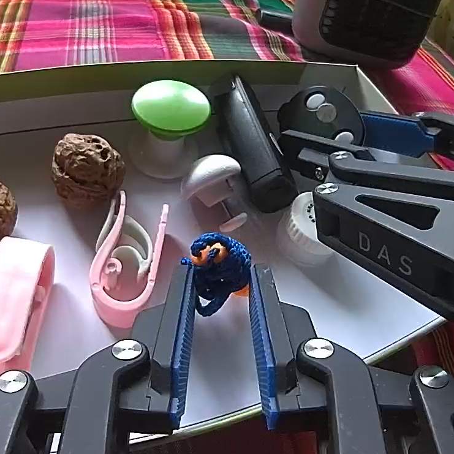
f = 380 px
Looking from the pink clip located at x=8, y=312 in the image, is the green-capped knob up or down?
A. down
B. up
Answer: B
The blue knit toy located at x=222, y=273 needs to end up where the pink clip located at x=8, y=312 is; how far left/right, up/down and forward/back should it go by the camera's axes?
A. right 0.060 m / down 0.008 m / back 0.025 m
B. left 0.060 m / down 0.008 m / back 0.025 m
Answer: B
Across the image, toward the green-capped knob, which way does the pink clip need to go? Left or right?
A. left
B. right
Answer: B
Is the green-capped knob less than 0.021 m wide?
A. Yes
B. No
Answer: B
